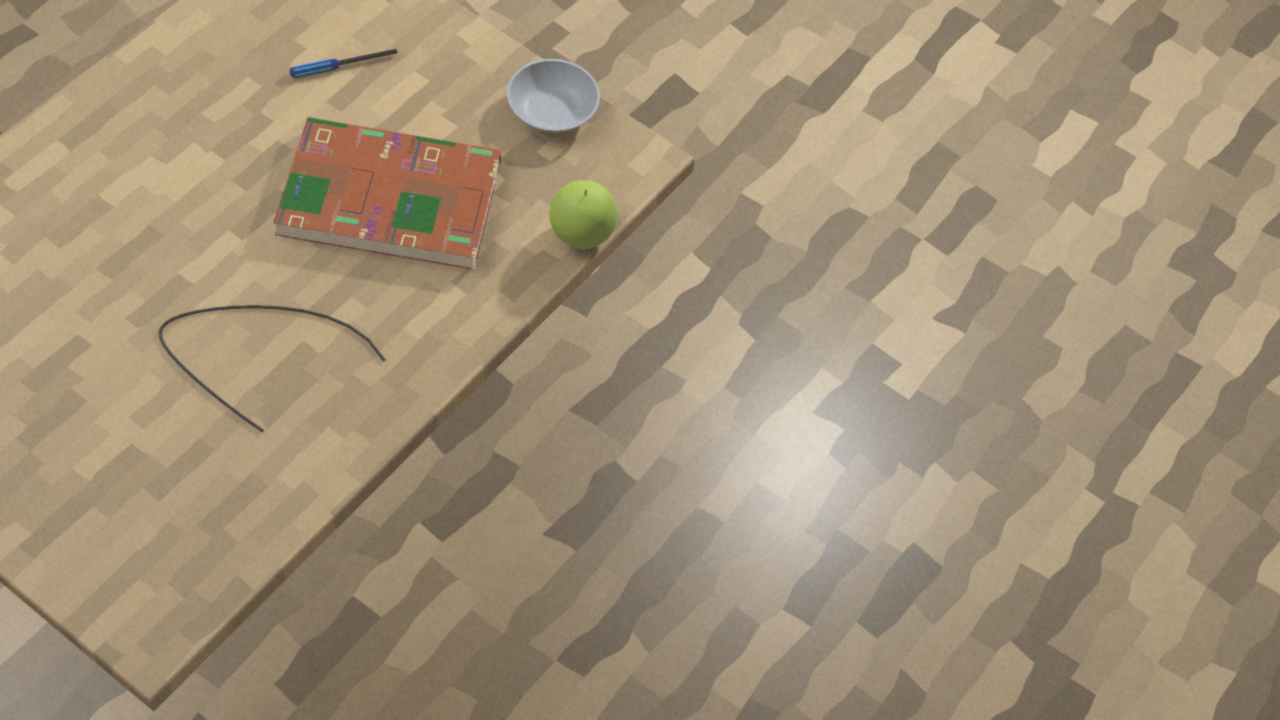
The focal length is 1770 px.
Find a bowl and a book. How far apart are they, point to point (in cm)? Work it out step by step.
Bowl: pixel (553, 95), depth ≈ 218.3 cm
Book: pixel (388, 193), depth ≈ 205.7 cm
Difference across the image ≈ 22.8 cm
Depth difference = 218.3 - 205.7 = 12.6 cm
Straight-line distance = √(difference across the image² + depth difference²) = √(22.8² + 12.6²) = 26.0 cm
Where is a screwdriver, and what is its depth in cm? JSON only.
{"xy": [332, 64], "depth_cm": 216.8}
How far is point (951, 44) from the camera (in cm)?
342.8
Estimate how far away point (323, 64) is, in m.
2.165
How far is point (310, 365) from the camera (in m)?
1.954
